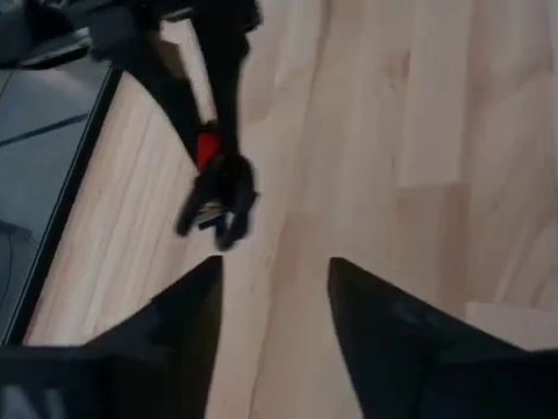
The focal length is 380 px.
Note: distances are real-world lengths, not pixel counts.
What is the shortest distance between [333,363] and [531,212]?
159 mm

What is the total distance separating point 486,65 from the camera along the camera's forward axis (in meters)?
0.292

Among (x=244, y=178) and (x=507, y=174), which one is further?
(x=507, y=174)

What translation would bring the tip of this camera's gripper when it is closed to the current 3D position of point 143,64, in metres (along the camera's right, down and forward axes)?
(-0.062, -0.085, 0.054)

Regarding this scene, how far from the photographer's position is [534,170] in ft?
0.815

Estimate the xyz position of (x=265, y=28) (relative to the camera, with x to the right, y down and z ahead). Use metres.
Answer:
(-0.017, -0.220, 0.458)

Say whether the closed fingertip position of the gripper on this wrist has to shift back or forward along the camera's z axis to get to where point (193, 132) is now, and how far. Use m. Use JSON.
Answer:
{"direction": "forward", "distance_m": 0.073}

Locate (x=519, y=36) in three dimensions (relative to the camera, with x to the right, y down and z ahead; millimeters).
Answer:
(174, -126, 288)

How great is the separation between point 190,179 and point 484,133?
0.287 meters

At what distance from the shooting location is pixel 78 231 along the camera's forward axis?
0.512 m

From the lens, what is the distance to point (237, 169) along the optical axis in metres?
0.189

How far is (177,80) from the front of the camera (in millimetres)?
174

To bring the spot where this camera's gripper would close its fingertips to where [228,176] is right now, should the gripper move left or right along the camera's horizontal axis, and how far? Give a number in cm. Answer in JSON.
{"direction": "left", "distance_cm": 2.6}

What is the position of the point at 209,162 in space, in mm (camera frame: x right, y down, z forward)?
(-34, -23, 181)

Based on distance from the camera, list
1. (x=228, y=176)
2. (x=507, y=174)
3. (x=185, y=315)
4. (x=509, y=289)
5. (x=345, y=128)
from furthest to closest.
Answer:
(x=345, y=128) → (x=507, y=174) → (x=509, y=289) → (x=228, y=176) → (x=185, y=315)

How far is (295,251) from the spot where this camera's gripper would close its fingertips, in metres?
0.206

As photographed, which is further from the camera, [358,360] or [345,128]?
[345,128]

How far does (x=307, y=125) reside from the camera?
36.2 centimetres

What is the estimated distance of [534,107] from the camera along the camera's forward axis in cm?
26.3

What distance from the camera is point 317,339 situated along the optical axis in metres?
0.278

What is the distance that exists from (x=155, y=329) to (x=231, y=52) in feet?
0.458

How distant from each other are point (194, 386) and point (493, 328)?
8.39 inches

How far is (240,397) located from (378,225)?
0.561ft

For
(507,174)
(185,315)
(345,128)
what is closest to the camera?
(185,315)

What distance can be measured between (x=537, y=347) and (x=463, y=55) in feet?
0.708

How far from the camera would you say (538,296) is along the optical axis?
0.223 m

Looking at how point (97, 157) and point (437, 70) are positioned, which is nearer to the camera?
point (437, 70)
